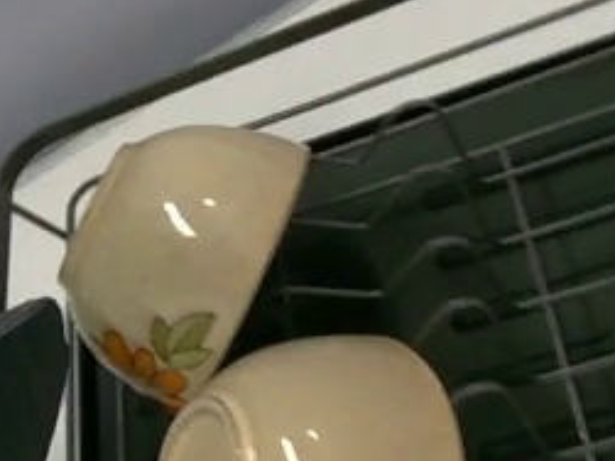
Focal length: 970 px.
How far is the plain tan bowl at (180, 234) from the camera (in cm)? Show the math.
Actual size ≈ 9.6 cm
Edge pixels: (111, 369), (232, 128)
Size in pixels = √((232 - 111)² + (369 - 128)²) = 270 px
Depth = focal length × actual size / size in pixels = 970 × 9.6 / 270 = 34.5 cm
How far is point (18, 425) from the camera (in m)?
0.13
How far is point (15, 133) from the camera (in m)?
0.62
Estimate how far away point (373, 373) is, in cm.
30.2
